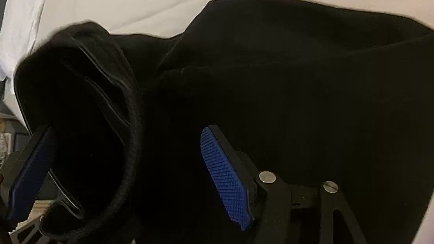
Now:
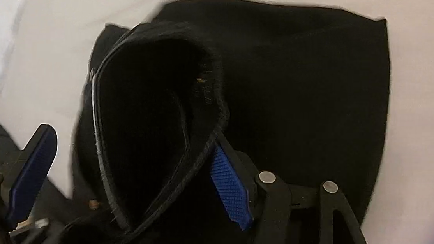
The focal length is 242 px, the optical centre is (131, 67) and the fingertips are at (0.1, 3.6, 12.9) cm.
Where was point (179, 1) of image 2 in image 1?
out of view
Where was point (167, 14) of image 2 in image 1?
[214, 14]
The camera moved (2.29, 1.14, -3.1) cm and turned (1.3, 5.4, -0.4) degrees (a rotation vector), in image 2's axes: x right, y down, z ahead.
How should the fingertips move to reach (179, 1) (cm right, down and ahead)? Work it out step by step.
Same point in image 1: out of view, so can't triangulate
Depth ~ 28.2 cm
Right of the camera ~ 5.9 cm
Down from the camera ~ -8.0 cm
From the fingertips = (right, down, depth) - fingertips = (5.9, -8.0, 28.2) - (0.1, 3.6, 12.9) = (5.8, -11.6, 15.3) cm
Would closing now pinch that exact spot? no
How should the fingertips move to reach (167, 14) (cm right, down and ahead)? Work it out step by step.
Same point in image 1: (214, 14)
Lens distortion: too large to triangulate
Depth ~ 29.3 cm
Right of the camera ~ 4.5 cm
Down from the camera ~ -6.5 cm
From the fingertips = (right, down, depth) - fingertips = (4.5, -6.5, 29.3) - (0.1, 3.6, 12.9) = (4.4, -10.1, 16.4) cm
Would closing now pinch that exact spot? no
